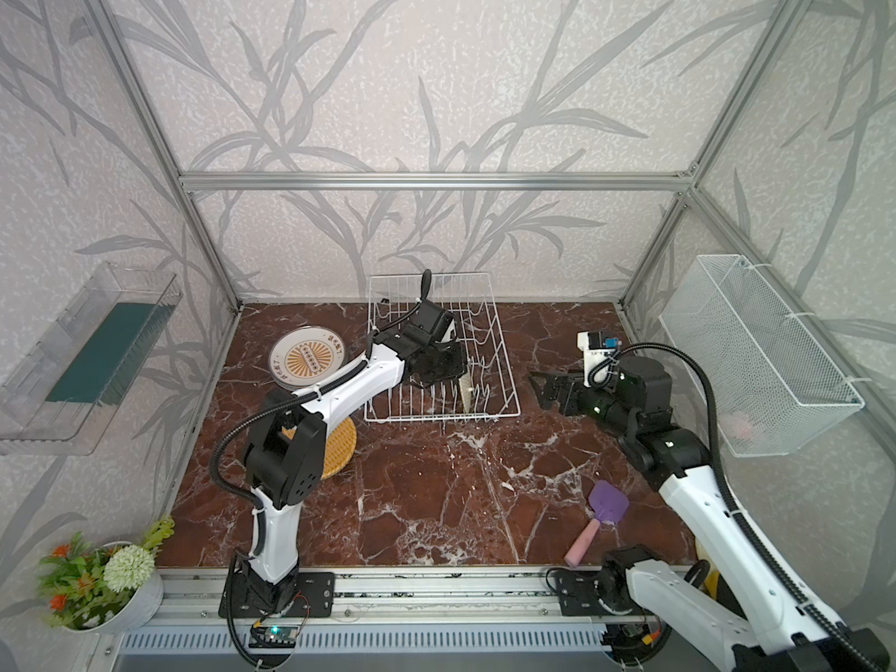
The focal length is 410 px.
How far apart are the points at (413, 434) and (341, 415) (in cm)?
43.5
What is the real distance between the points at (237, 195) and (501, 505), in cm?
94.3
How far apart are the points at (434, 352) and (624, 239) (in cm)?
70.7
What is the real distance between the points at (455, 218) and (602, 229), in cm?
39.9
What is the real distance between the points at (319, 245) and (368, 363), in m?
0.630
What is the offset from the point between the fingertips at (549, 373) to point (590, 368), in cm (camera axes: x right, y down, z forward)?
3.1, -1.8, -11.0
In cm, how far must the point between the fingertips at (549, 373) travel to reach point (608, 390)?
13.2
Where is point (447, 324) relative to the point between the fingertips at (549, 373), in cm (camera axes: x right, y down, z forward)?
-19.4, -9.2, -3.5
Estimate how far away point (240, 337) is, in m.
1.161
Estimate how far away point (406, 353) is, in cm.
64.4
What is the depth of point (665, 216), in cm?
105.3
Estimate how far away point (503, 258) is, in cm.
117.4
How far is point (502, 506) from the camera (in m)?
0.860
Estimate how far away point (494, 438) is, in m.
0.958
